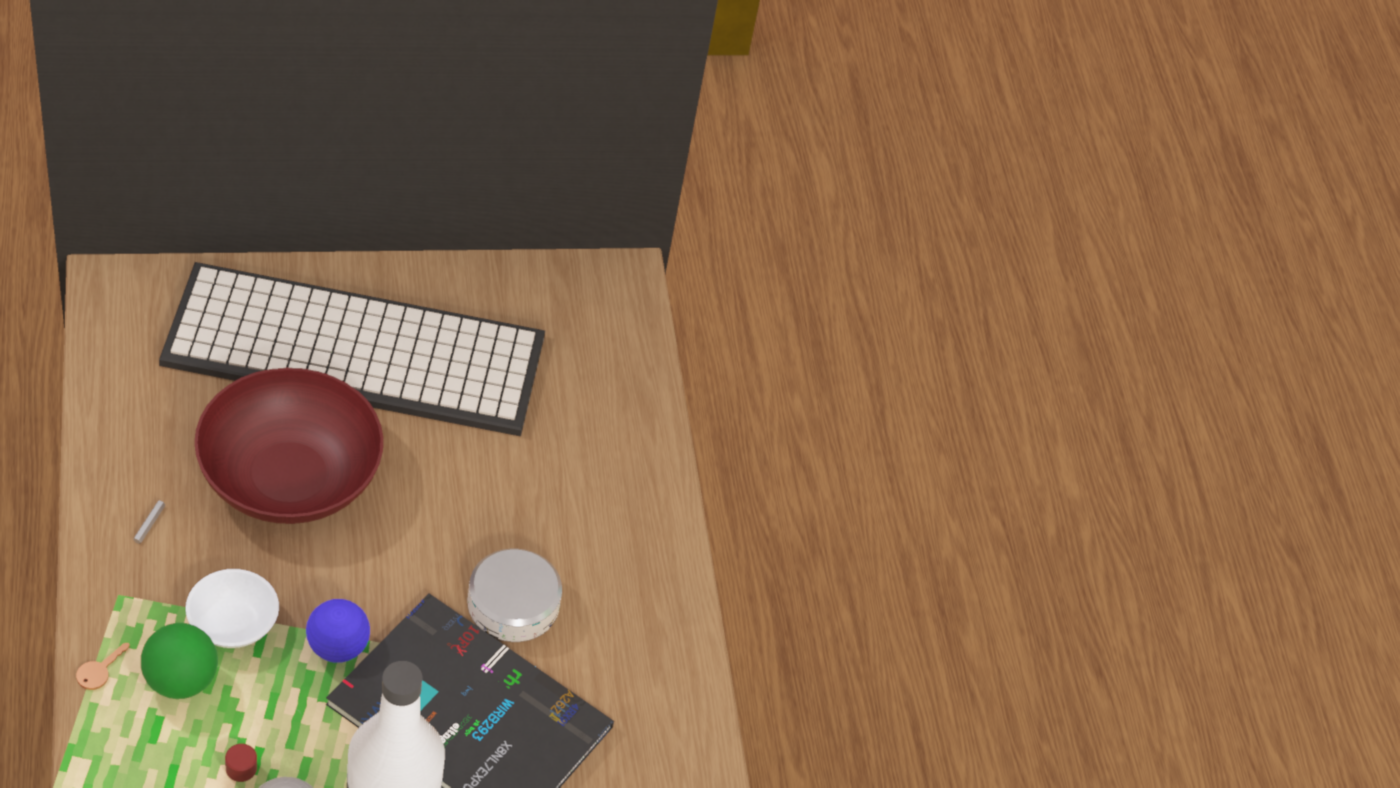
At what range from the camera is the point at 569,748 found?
215.2cm

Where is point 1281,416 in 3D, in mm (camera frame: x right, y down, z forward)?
(833, 32, 3484)

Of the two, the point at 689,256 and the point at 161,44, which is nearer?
the point at 161,44

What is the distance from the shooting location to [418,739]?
6.204 ft

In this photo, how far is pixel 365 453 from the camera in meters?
2.305

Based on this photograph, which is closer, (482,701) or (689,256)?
(482,701)

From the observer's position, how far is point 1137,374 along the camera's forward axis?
11.471 ft

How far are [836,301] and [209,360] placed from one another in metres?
1.330

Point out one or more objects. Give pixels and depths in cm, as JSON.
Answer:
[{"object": "can", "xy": [514, 595], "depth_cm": 221.7}, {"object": "book", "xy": [479, 703], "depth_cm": 216.8}]

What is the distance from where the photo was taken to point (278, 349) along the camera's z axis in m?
2.378

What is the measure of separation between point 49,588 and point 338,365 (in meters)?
0.843

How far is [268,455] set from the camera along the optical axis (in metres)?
2.314

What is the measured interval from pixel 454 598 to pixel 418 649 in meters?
0.073

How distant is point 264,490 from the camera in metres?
2.288

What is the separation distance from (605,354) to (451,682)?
16.72 inches

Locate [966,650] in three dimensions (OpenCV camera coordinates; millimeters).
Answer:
(346, 333, 3161)

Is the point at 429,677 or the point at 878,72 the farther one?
the point at 878,72

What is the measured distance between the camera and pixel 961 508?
10.837ft
